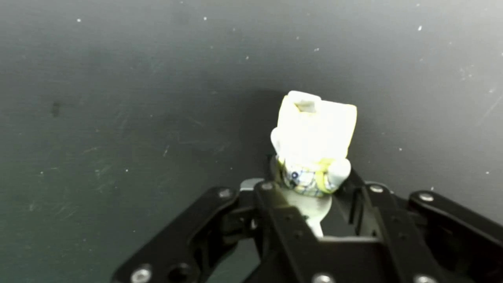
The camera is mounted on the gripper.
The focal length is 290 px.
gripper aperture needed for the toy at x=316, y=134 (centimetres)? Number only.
4.2
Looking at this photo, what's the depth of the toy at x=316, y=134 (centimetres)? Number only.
14.7
